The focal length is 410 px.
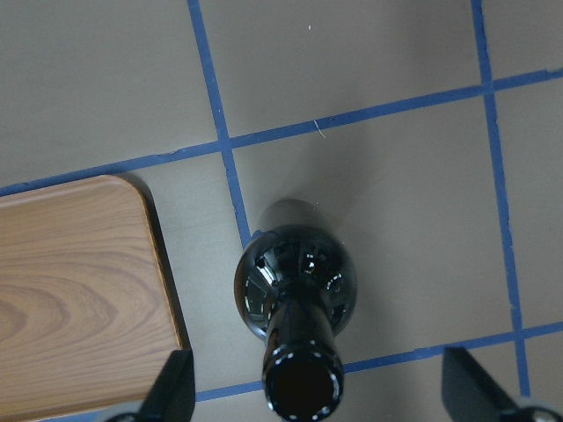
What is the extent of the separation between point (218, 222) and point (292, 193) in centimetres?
7.6

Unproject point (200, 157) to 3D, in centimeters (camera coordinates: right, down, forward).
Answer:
(-7.8, -5.1, 37.9)

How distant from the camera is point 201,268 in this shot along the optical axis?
395mm

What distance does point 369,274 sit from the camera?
39.5 cm

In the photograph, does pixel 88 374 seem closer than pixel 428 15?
No

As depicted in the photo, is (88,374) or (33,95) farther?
(88,374)

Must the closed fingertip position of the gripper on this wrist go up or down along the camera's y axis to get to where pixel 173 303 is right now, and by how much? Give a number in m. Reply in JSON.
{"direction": "down", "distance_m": 0.032}

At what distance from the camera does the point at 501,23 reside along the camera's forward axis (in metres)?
0.359

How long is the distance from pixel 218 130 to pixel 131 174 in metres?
0.092

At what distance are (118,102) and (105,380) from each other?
27.5 centimetres

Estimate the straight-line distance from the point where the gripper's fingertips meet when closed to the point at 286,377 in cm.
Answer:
2.5

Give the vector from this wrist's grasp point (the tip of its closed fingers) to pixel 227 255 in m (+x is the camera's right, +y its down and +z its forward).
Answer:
(-0.067, -0.016, 0.233)

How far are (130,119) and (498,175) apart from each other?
1.128 ft

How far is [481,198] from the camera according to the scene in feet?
1.255

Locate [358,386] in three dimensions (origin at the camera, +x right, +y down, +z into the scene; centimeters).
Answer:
(7.6, 17.6, 41.3)

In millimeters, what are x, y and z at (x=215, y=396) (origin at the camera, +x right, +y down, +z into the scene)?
(-69, 188, 416)

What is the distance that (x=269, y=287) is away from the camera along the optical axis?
0.213 metres

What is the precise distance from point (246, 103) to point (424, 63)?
16.3 cm

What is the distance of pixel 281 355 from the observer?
0.458 ft

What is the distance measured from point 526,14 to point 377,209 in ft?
0.703

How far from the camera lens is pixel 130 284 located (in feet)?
1.299

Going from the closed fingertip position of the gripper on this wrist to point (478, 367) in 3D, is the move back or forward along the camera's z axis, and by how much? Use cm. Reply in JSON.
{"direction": "back", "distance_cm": 3.1}

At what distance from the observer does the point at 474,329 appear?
1.321ft

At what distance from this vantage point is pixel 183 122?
37.5cm

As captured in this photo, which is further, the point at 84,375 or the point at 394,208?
the point at 84,375
